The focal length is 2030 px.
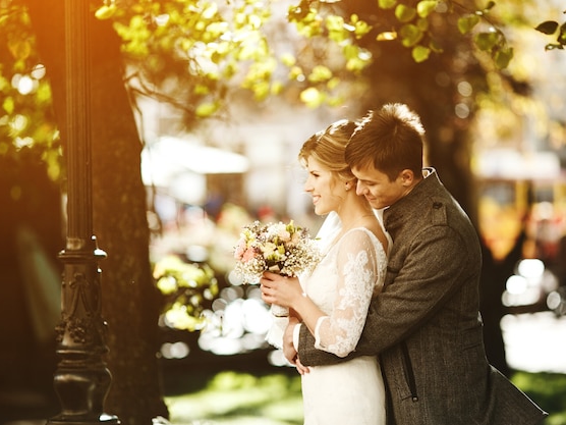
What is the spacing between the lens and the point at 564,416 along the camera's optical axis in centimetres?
1925

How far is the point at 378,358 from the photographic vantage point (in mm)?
8308

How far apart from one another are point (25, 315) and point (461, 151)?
496 inches

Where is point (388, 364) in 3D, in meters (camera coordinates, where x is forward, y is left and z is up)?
(8.14, -0.42, -0.61)

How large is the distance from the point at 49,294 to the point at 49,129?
277 inches

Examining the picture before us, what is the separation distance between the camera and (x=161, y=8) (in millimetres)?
13592

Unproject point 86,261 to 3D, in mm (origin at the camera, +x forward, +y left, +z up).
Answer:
(10219, 993, -246)

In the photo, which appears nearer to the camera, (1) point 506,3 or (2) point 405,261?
(2) point 405,261

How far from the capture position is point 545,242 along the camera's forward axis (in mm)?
48304

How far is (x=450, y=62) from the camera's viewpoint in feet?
113

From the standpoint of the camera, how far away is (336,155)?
8268mm

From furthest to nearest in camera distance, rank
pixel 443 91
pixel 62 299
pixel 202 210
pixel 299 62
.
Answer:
pixel 202 210 > pixel 443 91 > pixel 299 62 > pixel 62 299

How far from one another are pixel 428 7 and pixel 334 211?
2639 mm

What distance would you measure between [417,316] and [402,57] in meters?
25.1

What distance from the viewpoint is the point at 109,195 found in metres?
12.8

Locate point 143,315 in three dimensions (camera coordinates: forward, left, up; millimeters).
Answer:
(12930, 893, -656)

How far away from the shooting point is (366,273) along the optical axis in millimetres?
7949

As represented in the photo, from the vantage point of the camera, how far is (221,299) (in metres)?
31.4

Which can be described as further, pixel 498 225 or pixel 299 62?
pixel 498 225

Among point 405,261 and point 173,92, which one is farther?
point 173,92

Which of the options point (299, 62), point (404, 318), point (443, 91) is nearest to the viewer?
point (404, 318)

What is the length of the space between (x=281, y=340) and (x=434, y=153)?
1028 inches

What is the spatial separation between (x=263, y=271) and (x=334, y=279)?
0.31 meters
